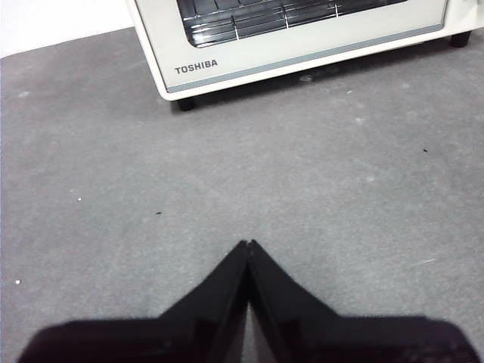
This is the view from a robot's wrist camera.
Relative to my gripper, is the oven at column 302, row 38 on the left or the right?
Hmm, right.
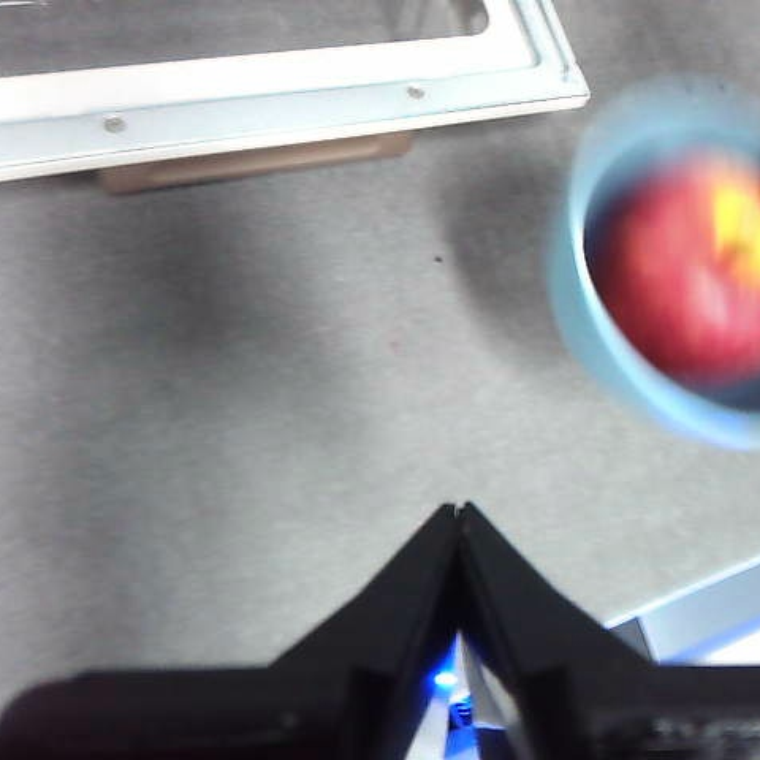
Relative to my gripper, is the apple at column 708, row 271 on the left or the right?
Hmm, right.
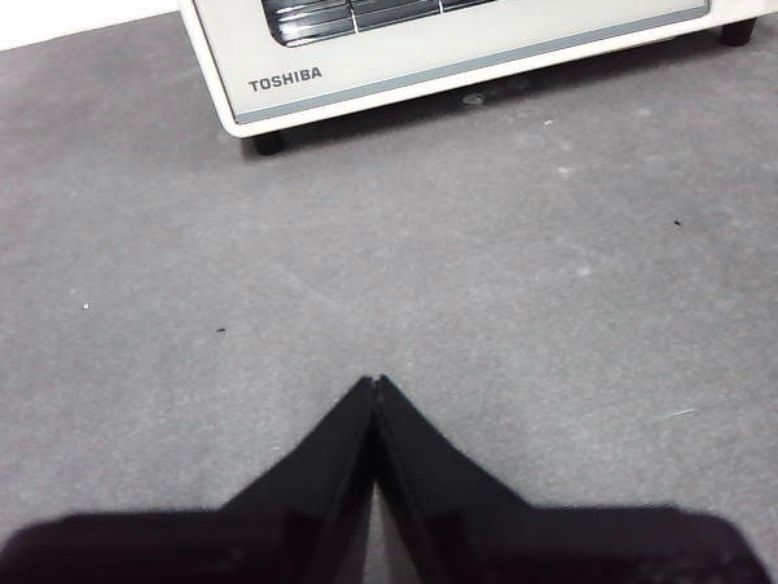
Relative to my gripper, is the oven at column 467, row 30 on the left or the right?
Hmm, right.
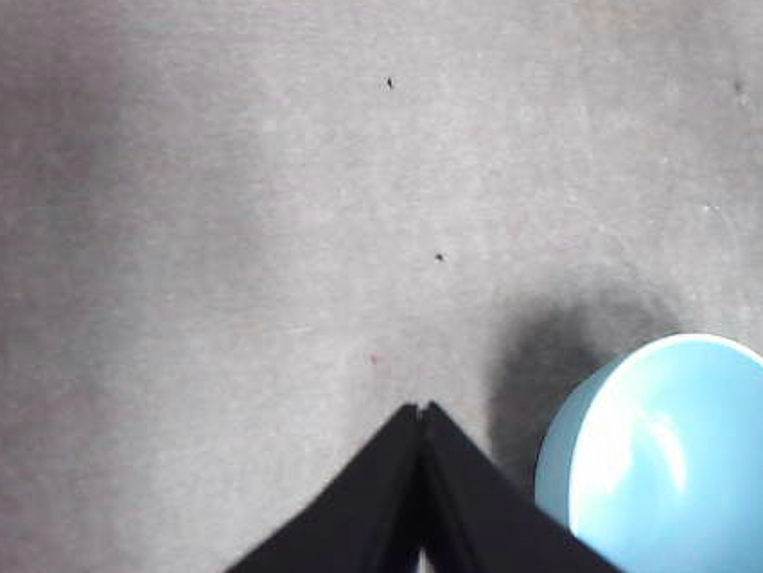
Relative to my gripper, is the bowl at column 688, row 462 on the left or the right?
Hmm, right.
